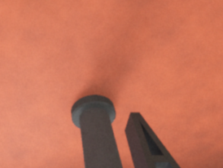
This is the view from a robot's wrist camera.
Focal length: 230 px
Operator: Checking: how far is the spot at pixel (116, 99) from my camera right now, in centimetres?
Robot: 48.5 centimetres.
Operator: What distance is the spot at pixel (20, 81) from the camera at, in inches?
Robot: 16.0 inches.
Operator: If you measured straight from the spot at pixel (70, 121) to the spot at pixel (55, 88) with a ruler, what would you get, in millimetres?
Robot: 103 millimetres.
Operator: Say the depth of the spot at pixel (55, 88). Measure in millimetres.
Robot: 434 millimetres.
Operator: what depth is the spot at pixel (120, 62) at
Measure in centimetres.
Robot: 42.5 centimetres.
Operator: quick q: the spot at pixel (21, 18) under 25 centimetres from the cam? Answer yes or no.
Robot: No.
